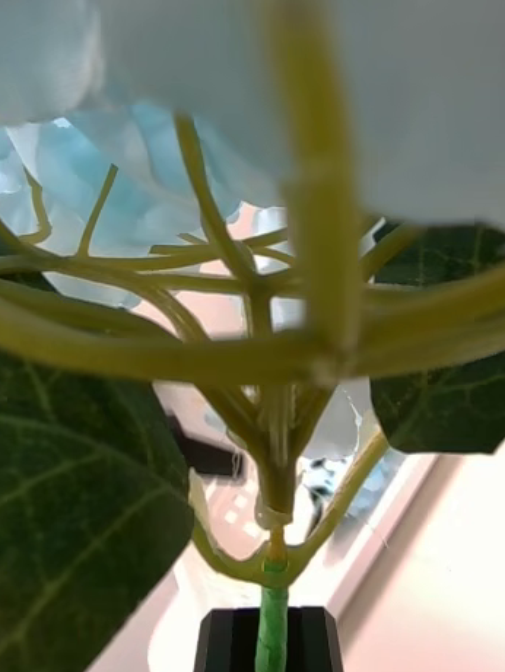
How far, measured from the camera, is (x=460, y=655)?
17.79 inches

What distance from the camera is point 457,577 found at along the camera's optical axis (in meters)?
0.500

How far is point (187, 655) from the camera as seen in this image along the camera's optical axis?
0.804 m

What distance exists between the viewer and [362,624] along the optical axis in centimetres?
56.0

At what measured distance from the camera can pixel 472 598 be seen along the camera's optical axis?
475 millimetres

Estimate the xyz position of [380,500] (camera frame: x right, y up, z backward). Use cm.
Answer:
(14.0, -18.1, -62.5)

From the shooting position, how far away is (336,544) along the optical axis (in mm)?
654

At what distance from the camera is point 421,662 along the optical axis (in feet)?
1.571

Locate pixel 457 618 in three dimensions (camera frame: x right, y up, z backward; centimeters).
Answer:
(17.2, -23.8, -47.5)

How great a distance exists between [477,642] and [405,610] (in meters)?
0.089

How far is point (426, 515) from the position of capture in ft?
1.898

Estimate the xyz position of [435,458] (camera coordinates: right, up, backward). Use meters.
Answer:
(0.196, -0.132, -0.612)

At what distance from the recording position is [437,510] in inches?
22.43
